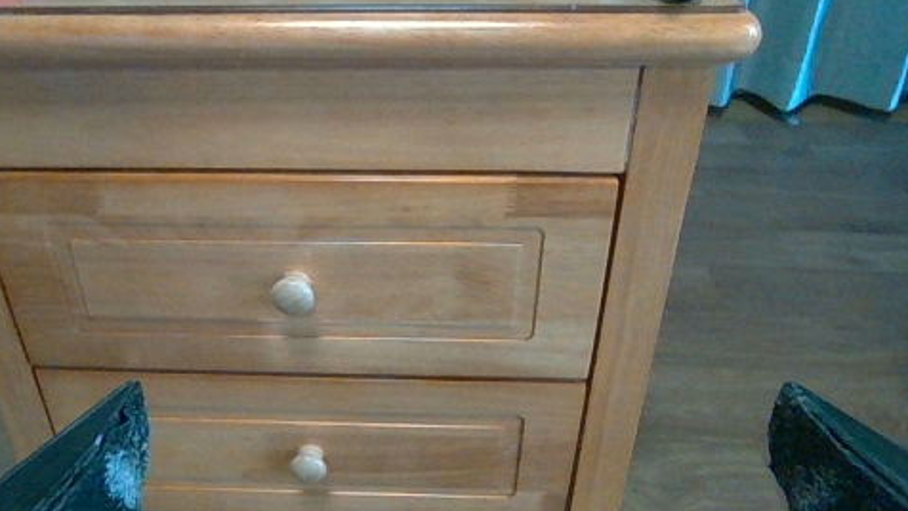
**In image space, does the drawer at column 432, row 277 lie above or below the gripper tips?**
Above

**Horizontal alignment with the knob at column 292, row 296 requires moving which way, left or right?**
Left

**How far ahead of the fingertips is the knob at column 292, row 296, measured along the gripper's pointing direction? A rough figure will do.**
Around 12 inches

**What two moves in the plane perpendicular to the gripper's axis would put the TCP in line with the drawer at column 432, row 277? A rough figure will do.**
1 inch right and 7 inches down

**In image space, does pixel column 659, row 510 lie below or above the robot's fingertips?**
Below

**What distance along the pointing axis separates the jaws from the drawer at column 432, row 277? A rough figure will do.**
Around 12 inches

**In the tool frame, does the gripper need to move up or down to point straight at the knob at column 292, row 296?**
Down

